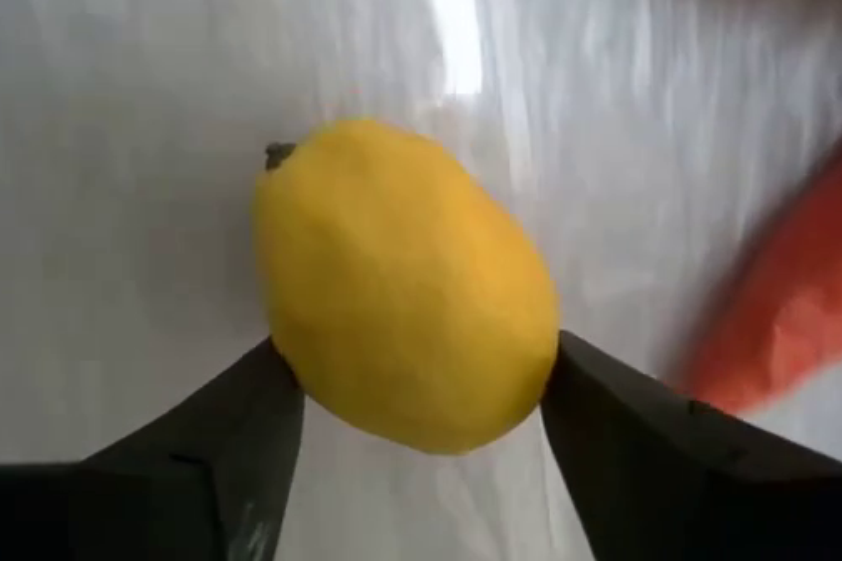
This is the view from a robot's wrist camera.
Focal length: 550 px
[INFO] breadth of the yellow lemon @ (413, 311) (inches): 2
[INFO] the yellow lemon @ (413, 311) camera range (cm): 8
